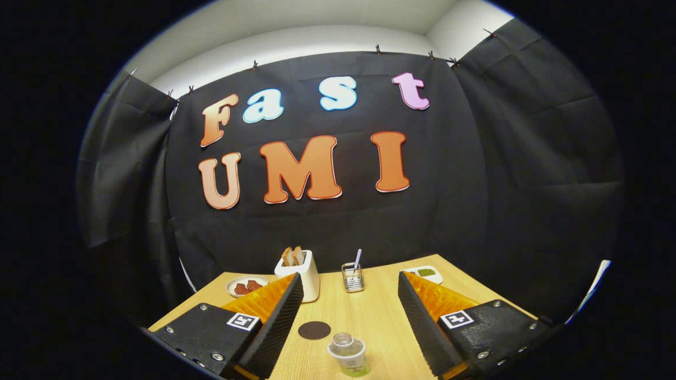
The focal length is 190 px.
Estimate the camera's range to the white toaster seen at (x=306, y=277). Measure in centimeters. 52.8 centimetres.
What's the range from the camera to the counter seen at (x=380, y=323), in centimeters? 37.7 centimetres.
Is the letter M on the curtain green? No, it's orange.
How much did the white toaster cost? Can't tell from the photo.
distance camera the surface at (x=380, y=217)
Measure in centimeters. 80.2 centimetres.
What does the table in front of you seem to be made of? It seems to be made of light-coloured wood or a wood-look material.
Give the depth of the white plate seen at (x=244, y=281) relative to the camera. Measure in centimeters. 67.1 centimetres.
